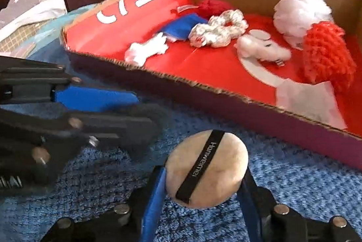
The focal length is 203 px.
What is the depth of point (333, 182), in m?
0.120
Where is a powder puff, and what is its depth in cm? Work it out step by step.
Location: (207, 170)
Edge pixels: (166, 171), (247, 167)
Apparent span = sqrt((247 - 166)**2 + (171 - 167)**2) = 81 px
Actual span ~ 4.4 cm
Distance = focal length * actual span / apparent span = 203 * 4.4 / 81 = 11.0 cm
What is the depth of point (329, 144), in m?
0.116
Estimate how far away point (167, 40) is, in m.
0.250
